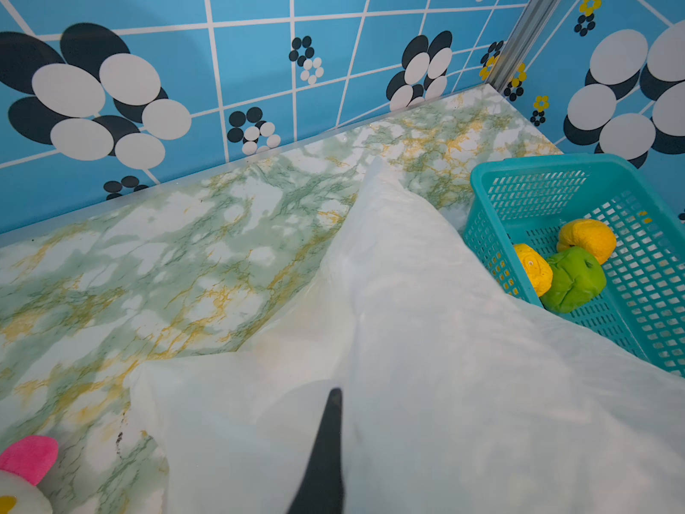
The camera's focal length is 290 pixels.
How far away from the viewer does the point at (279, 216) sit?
40.3 centimeters
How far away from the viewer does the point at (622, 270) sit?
40.7 centimeters
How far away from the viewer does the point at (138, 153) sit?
37.4 centimeters
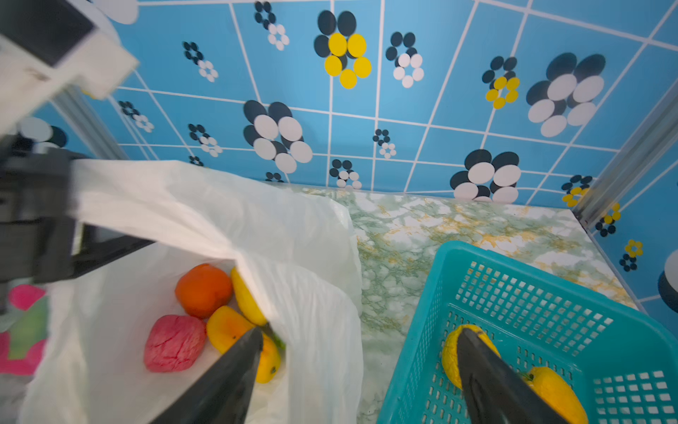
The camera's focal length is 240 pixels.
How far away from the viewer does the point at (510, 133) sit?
47.5 centimeters
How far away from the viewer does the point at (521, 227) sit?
49.7 centimeters
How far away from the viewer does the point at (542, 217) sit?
51.6 centimeters
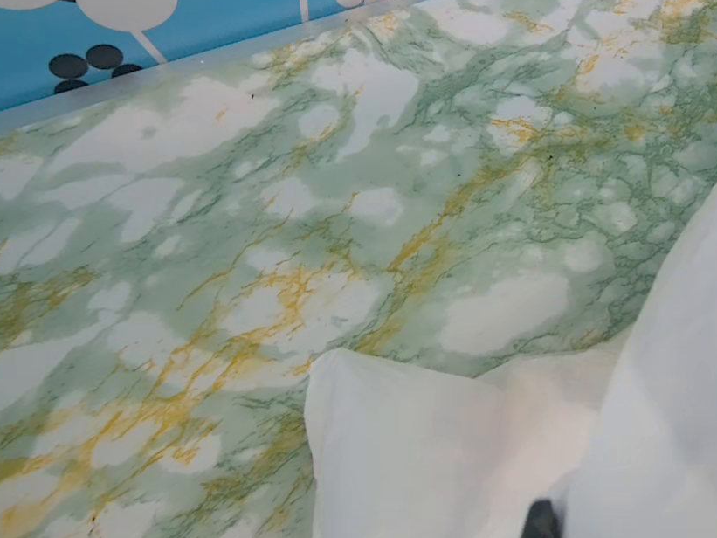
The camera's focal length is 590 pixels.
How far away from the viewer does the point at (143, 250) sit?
40.3 centimeters
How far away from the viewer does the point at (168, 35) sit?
46.7 centimeters
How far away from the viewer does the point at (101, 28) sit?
45.0 centimeters
